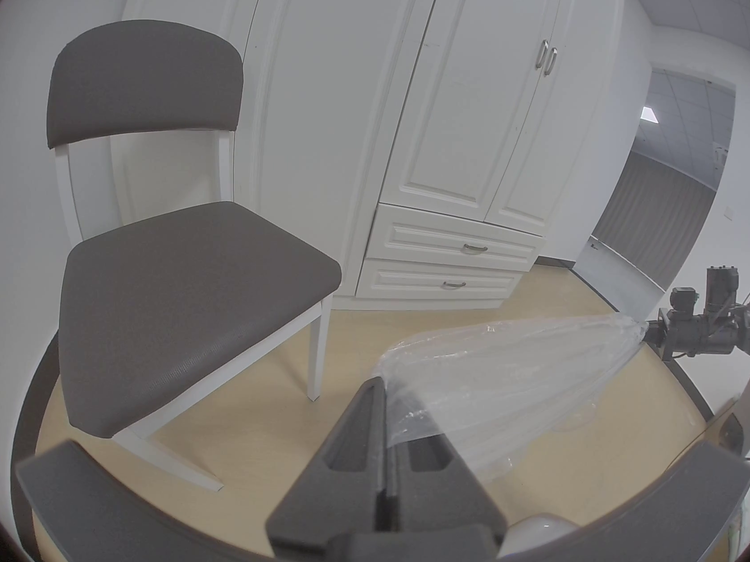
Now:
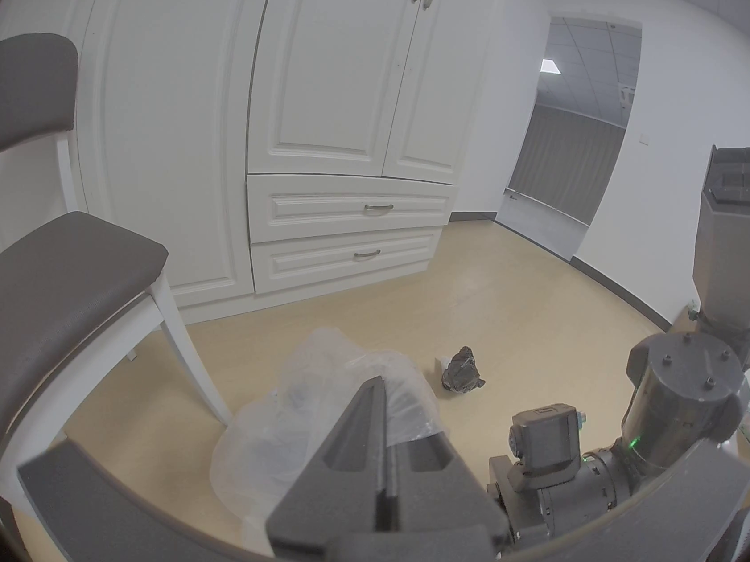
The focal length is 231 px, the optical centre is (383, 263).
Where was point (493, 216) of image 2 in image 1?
[571, 265]
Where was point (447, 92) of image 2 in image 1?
[553, 153]
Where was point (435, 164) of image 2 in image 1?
[530, 216]
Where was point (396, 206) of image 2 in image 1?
[490, 248]
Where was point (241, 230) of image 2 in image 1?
[361, 245]
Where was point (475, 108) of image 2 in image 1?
[575, 168]
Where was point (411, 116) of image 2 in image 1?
[519, 173]
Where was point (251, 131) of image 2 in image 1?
[389, 169]
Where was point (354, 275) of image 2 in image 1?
[438, 299]
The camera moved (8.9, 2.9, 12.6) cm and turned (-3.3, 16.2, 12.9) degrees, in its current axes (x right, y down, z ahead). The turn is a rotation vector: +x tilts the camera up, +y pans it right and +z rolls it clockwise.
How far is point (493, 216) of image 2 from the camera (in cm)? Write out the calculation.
In image 1: (571, 265)
Lens distortion: too large to triangulate
Depth ≈ 244.0 cm
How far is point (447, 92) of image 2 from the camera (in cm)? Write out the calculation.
In image 1: (553, 153)
Lens distortion: too large to triangulate
Depth ≈ 65.9 cm
